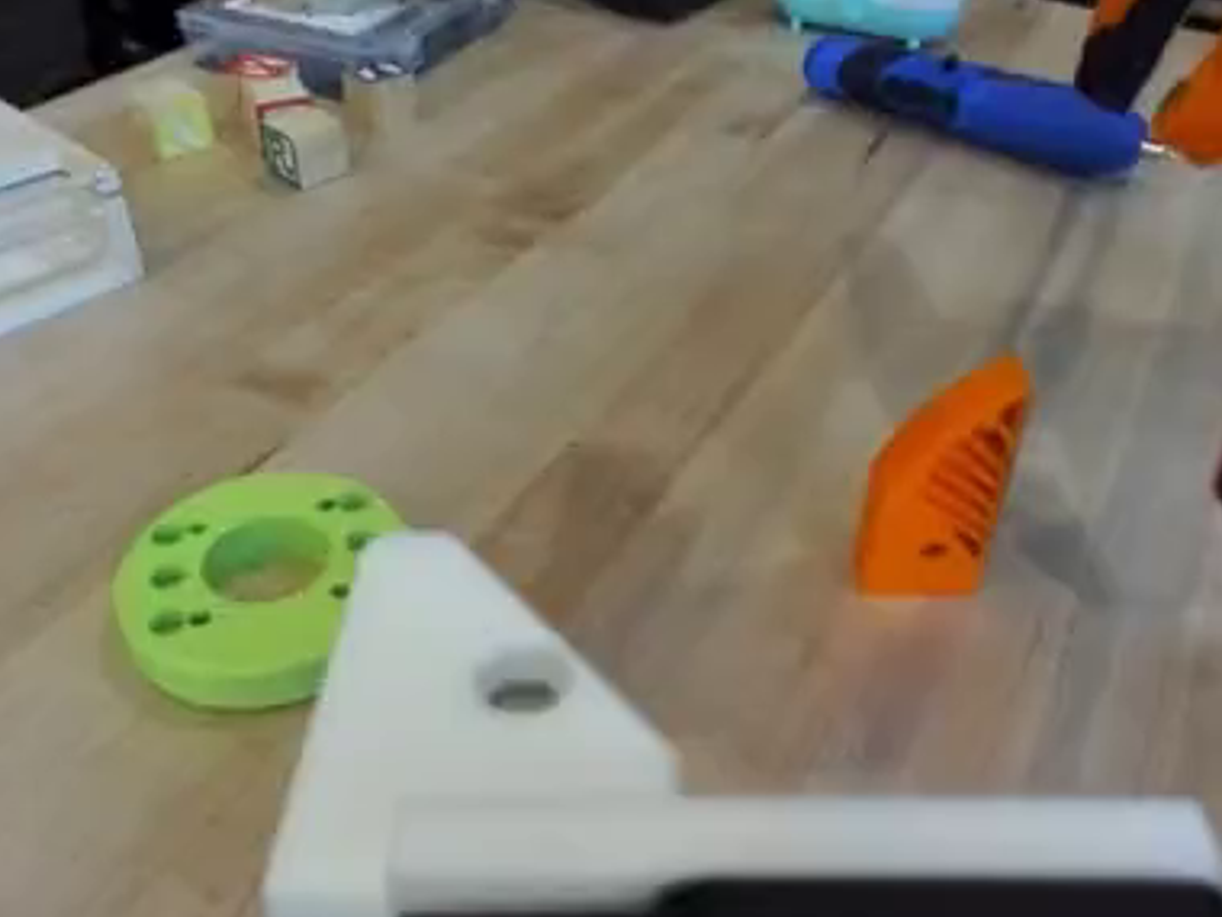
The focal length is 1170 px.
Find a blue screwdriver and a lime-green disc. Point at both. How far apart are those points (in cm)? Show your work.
Blue screwdriver: pixel (1021, 114), depth ≈ 65.5 cm
Lime-green disc: pixel (242, 561), depth ≈ 37.9 cm
Gap across the image ≈ 39.3 cm
Depth gap = 65.5 - 37.9 = 27.6 cm
Distance = √(gap across the image² + depth gap²) = √(39.3² + 27.6²) = 48.0 cm
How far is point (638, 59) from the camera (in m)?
0.76
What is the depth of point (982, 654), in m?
0.38
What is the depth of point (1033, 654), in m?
0.38
